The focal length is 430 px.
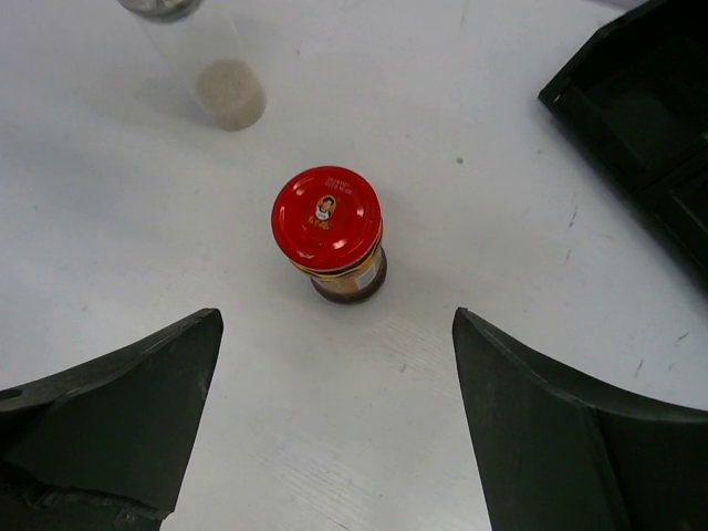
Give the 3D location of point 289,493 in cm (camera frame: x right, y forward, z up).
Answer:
(-5.2, 34.4, -17.7)

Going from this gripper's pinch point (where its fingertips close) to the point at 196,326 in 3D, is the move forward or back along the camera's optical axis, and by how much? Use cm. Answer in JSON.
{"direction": "back", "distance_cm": 1.9}

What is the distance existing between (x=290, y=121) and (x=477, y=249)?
0.727ft

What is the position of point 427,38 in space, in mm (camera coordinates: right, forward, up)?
(75, 438, 239)

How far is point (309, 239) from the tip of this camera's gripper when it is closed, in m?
0.110

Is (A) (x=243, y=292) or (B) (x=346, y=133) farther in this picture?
(B) (x=346, y=133)

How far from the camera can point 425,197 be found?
0.396 metres

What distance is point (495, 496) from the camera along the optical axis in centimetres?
10.8

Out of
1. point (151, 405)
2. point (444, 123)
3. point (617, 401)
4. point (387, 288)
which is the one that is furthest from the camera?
point (444, 123)

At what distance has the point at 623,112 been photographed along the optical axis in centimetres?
39.3

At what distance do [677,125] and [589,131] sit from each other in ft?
0.327

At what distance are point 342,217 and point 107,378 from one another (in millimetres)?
179

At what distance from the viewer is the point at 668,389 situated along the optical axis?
33.5 cm

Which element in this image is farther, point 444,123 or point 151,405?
point 444,123

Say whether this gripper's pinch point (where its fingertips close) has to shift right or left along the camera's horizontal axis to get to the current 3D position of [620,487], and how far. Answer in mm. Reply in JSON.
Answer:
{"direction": "right", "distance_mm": 43}

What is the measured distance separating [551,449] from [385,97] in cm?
40.4

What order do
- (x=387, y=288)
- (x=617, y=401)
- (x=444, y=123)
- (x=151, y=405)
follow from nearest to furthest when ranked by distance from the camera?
(x=617, y=401)
(x=151, y=405)
(x=387, y=288)
(x=444, y=123)

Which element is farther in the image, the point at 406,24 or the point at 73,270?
the point at 406,24

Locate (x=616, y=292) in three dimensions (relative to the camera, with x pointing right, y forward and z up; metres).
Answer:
(0.218, 0.357, -0.017)

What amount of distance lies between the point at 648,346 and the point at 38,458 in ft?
1.311

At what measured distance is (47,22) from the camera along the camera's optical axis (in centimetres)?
49.8

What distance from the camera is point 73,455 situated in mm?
74

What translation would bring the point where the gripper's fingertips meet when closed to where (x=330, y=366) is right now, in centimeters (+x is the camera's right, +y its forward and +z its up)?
(-1.4, 21.7, -6.3)

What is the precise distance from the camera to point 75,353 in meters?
0.392

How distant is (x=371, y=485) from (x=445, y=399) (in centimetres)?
8.9

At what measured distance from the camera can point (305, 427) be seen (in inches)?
14.00

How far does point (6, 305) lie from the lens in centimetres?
41.2
